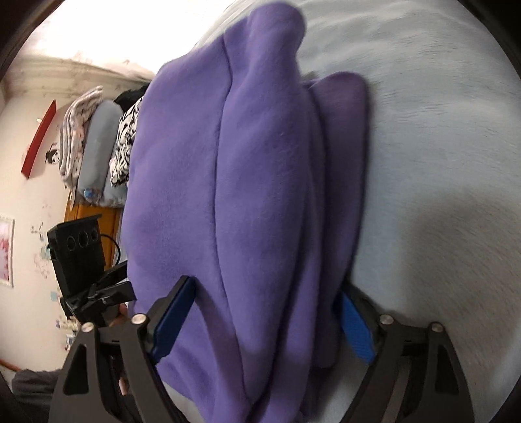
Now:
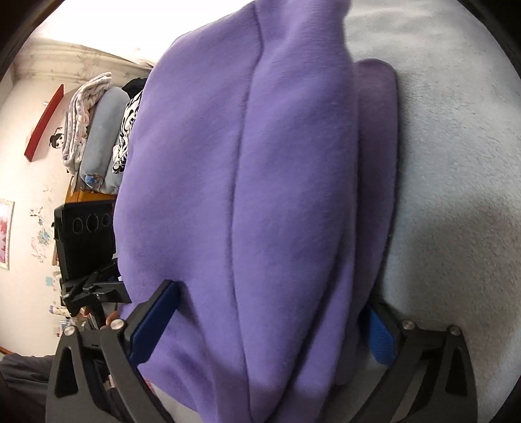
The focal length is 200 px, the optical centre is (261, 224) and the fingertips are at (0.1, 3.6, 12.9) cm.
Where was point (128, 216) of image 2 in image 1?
[132, 228]
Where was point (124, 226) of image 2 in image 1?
[130, 237]
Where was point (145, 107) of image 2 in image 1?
[140, 132]
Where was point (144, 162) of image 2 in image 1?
[142, 184]
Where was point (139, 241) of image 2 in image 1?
[141, 250]
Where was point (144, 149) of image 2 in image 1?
[142, 171]
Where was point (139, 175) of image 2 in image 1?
[140, 194]
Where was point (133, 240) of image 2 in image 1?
[137, 249]
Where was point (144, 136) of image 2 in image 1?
[142, 159]
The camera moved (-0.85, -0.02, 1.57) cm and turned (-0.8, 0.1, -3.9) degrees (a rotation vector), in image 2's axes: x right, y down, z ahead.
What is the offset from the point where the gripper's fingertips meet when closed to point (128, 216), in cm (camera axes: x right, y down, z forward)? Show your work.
Match in image 1: (132, 228)
Lens distortion: too large to triangulate
Depth ~ 11.5 cm
Right of the camera ~ -9.1 cm
Down from the camera ~ -0.5 cm
From the fingertips = (right, down, depth) - fingertips = (-9.1, -0.5, 11.5) - (0.1, 3.6, 12.9) = (-9.2, -4.1, -1.4) cm
If I closed now, would that point be between the fingertips? no
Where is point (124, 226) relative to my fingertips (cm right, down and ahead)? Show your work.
Match in image 1: (130, 237)
Lens distortion: too large to triangulate
Depth ~ 11.9 cm
Right of the camera ~ -9.8 cm
Down from the camera ~ 0.2 cm
From the fingertips = (right, down, depth) - fingertips = (-9.8, 0.2, 11.9) - (0.1, 3.6, 12.9) = (-9.9, -3.4, -1.0) cm
If I closed now, would that point be between the fingertips? no
